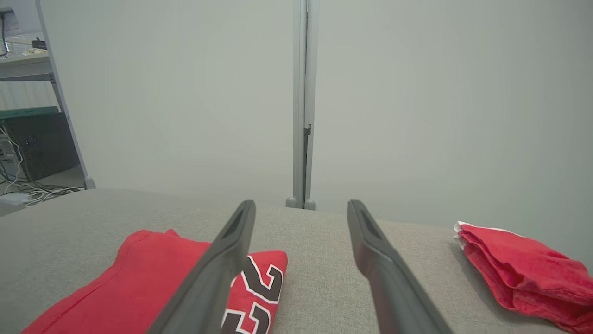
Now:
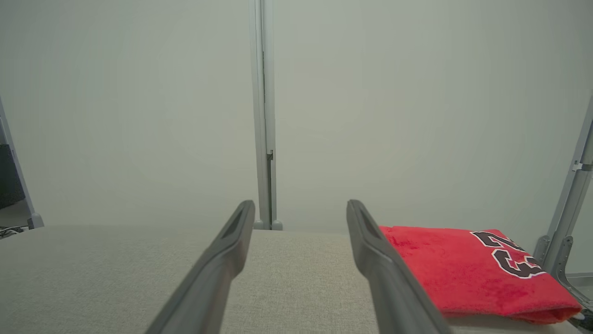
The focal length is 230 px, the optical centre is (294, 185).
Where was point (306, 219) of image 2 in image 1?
[341, 200]
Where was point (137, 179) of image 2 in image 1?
[177, 149]
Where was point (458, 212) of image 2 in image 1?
[521, 208]
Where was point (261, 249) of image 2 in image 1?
[293, 229]
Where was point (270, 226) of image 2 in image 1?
[303, 205]
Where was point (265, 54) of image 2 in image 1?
[309, 16]
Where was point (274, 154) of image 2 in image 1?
[312, 129]
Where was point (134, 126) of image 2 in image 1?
[175, 96]
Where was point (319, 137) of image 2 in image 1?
[364, 111]
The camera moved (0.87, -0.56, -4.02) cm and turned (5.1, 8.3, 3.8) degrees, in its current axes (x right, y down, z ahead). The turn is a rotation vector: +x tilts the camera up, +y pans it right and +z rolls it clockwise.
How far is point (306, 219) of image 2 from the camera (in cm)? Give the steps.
Same point in image 1: (341, 200)
Lens distortion: small
Without the rotation = (341, 200) rotated by (-5.1, -8.3, -3.8) degrees = (309, 218)
Disparity in x = 309 − 306 = 3 px, too small to triangulate
Depth by eye ≈ 83.8 cm
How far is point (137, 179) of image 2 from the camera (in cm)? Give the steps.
Same point in image 1: (177, 149)
Lens distortion: small
Without the rotation = (177, 149) rotated by (-5.1, -8.3, -3.8) degrees = (131, 177)
Disparity in x = 131 − 137 = -6 px, too small to triangulate
Depth by eye ≈ 86.7 cm
